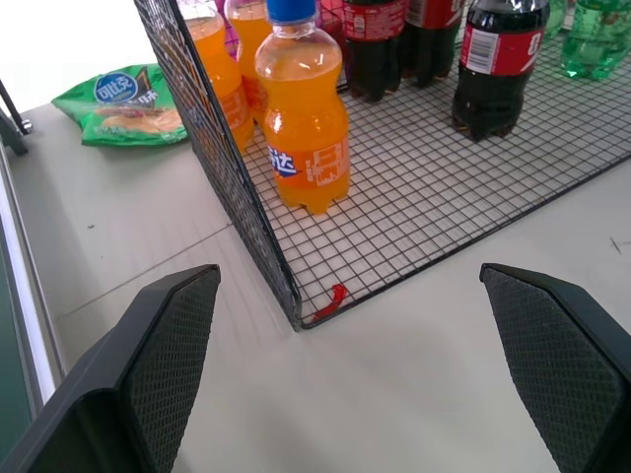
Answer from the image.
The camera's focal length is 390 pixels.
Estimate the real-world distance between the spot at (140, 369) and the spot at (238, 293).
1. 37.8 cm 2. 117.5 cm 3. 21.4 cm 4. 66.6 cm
3

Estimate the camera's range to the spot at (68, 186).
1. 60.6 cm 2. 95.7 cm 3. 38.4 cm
3

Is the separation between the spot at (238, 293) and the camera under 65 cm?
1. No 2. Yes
2

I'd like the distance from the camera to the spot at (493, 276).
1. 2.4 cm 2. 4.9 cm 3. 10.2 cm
3

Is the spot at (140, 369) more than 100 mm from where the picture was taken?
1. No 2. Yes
1

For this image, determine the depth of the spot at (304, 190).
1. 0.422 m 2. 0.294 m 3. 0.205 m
2

